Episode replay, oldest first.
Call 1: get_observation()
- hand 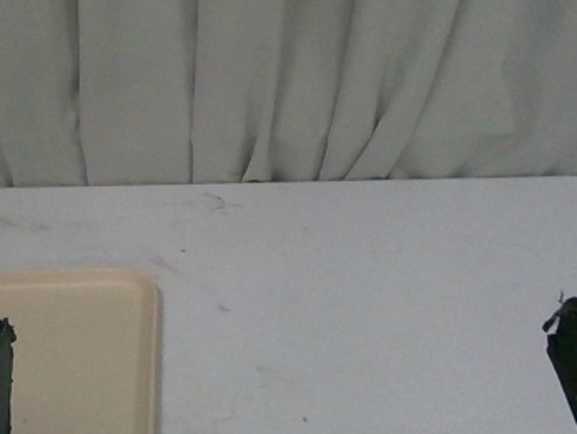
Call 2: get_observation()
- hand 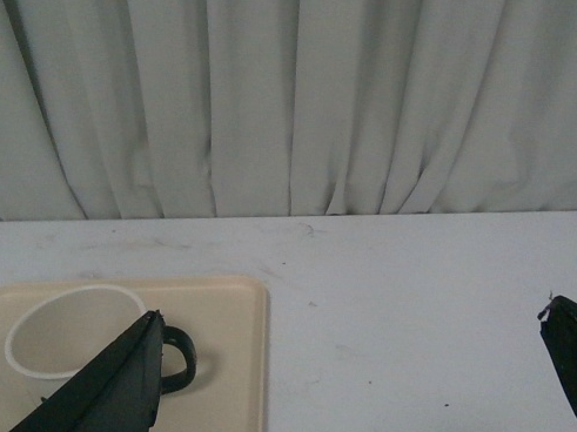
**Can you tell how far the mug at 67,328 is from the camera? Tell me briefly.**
Around 38.6 centimetres.

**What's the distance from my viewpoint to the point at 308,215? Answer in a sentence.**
The camera is 64.4 centimetres from the point at 308,215.

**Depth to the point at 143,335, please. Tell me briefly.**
Looks like 9.4 centimetres.

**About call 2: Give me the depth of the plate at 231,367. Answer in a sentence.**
It's about 42.3 centimetres away.

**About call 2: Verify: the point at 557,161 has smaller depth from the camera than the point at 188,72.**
nope

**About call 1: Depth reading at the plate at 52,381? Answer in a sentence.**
It's 42.1 centimetres away.

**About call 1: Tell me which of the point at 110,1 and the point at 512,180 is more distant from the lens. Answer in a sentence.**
That's the point at 512,180.

